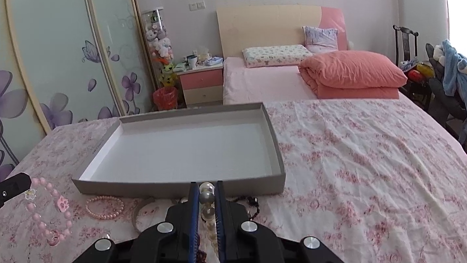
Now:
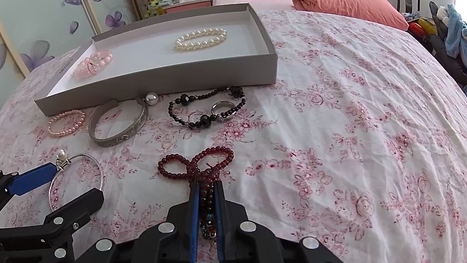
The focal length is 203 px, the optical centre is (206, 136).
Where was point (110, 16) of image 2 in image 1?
[126, 77]
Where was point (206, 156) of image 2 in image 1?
hidden
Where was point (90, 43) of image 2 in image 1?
[117, 124]
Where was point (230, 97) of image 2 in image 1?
[248, 205]
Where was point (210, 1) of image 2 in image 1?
[222, 69]
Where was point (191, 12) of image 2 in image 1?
[210, 108]
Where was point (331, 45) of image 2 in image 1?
[332, 142]
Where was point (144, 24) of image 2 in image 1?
[167, 114]
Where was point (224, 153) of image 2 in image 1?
hidden
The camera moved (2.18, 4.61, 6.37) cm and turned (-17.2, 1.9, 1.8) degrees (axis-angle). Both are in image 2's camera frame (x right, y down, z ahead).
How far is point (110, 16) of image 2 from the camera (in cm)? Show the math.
Match in image 1: (126, 77)
Lens distortion: too large to triangulate
Depth ≈ 144.0 cm
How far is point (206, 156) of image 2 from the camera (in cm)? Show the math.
Match in image 1: hidden, so can't triangulate
Depth ≈ 15.2 cm
